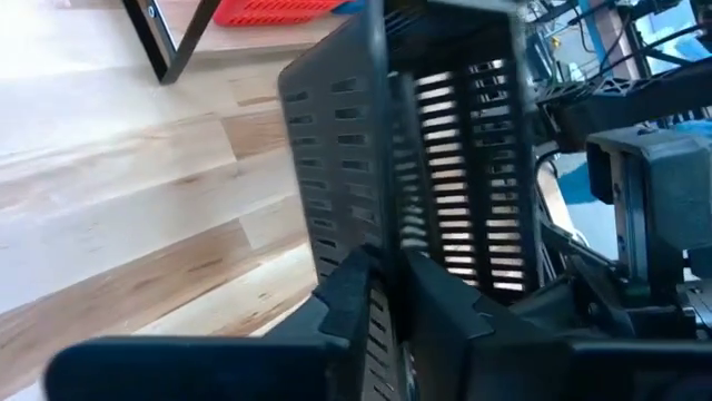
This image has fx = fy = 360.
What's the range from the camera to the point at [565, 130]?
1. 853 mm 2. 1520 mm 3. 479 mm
3

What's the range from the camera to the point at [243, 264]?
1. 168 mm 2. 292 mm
2

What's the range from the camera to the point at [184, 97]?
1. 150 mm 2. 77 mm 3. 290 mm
3

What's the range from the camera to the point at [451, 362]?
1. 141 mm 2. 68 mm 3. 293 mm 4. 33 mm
2

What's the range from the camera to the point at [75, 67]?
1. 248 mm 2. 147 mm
1

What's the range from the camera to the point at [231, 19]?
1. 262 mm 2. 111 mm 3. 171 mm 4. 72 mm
1

